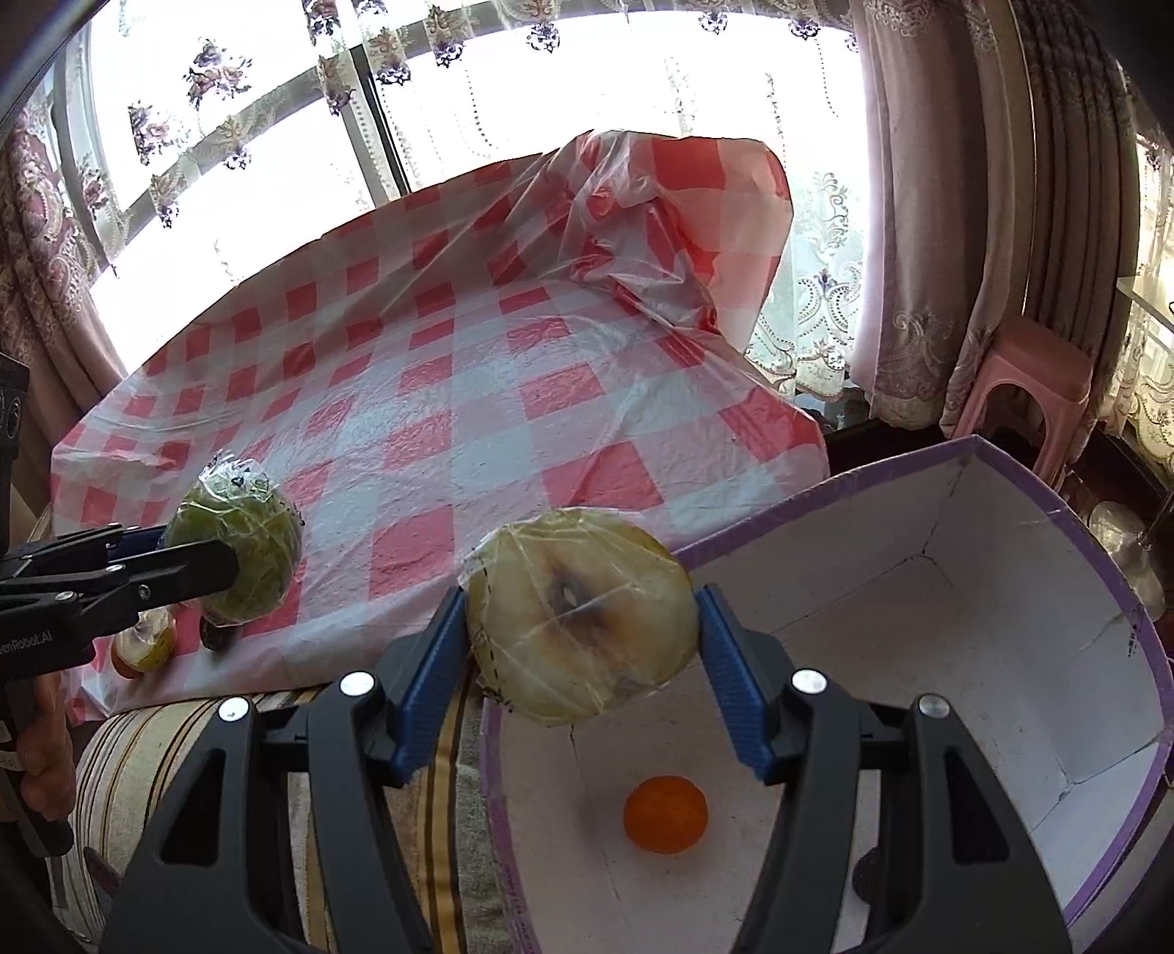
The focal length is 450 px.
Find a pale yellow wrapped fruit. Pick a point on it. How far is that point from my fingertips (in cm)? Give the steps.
Where the fingertips would meet: at (589, 607), depth: about 12.9 cm
Pale yellow wrapped fruit: at (584, 613), depth: about 11.2 cm
Ahead = object depth - fingertip depth = 11.2 - 12.9 = -1.7 cm
Right of the fingertips: about -0.1 cm
Down from the fingertips: about -0.3 cm
Straight-line distance = sqrt(ahead^2 + right^2 + down^2) = sqrt((-1.7)^2 + (-0.1)^2 + (-0.3)^2) = 1.7 cm
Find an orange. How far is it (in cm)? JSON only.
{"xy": [666, 813], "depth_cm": 17.5}
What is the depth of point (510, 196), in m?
0.526
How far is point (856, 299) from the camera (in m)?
0.883
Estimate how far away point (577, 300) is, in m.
0.448
